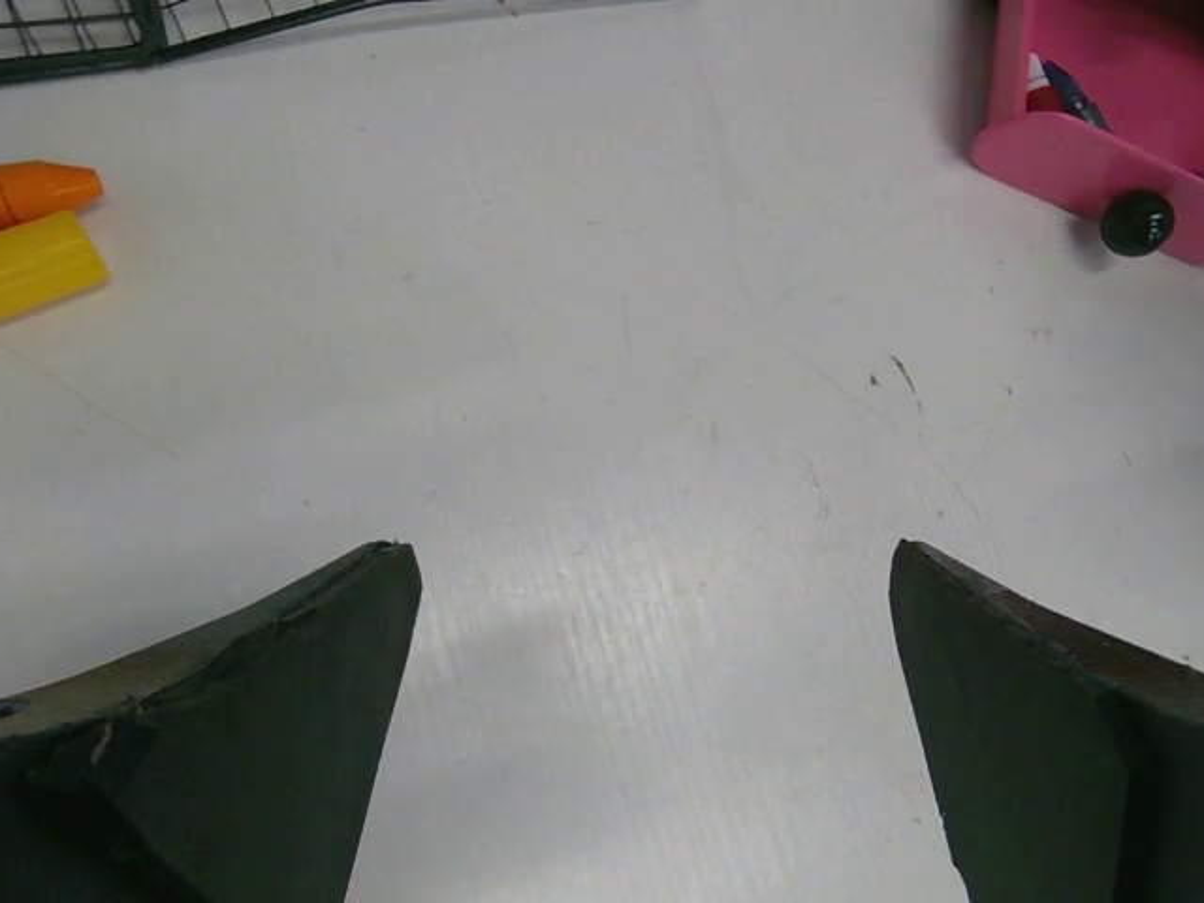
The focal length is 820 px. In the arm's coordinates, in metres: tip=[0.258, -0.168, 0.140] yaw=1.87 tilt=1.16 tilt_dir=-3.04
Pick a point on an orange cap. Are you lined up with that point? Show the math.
Orange cap: pixel (34, 189)
Where the gripper would land, going straight down: (497, 602)
Gap right in the picture ≈ -0.138 m
Gap up in the picture ≈ 0.109 m
Picture right, in the arm's axes = (cos(yaw), sin(yaw)) = (cos(1.87), sin(1.87)) = (-0.295, 0.956)
Picture up, in the arm's axes = (-sin(yaw), cos(yaw)) = (-0.956, -0.295)
Move = gap right * picture right + gap up * picture up = -0.138 * (-0.295, 0.956) + 0.109 * (-0.956, -0.295) = (-0.063, -0.164) m
Goal = tip + move = (0.258, -0.168) + (-0.063, -0.164) = (0.195, -0.332) m
Distance to move = sqrt((-0.063)^2 + (-0.164)^2) = 0.176 m
Lined up (within 0.02 m)? 0.176 >= 0.02, so no
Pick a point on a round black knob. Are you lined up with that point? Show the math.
Round black knob: pixel (1137, 221)
Where the gripper would land, going straight down: (497, 602)
Gap right in the picture ≈ 0.279 m
Gap up in the picture ≈ 0.179 m
Picture right, in the arm's axes = (cos(yaw), sin(yaw)) = (cos(1.87), sin(1.87)) = (-0.295, 0.956)
Picture up, in the arm's axes = (-sin(yaw), cos(yaw)) = (-0.956, -0.295)
Move = gap right * picture right + gap up * picture up = 0.279 * (-0.295, 0.956) + 0.179 * (-0.956, -0.295) = (-0.253, 0.214) m
Goal = tip + move = (0.258, -0.168) + (-0.253, 0.214) = (0.005, 0.046) m
Distance to move = sqrt((-0.253)^2 + 0.214^2) = 0.331 m
Lined up (within 0.02 m)? 0.331 >= 0.02, so no
